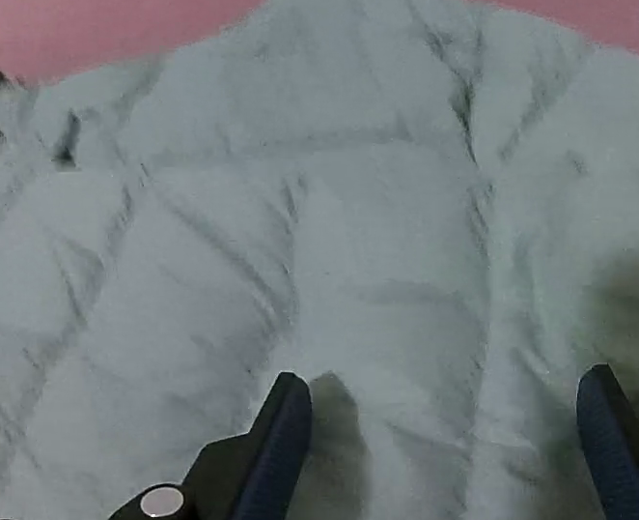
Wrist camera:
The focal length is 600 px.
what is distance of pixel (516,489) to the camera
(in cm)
10.7
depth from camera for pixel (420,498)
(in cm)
11.1
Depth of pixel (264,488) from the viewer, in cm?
9.0
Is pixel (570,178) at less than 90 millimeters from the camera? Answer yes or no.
no
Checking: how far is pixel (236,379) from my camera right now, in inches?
5.7
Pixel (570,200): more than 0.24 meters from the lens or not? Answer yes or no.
no
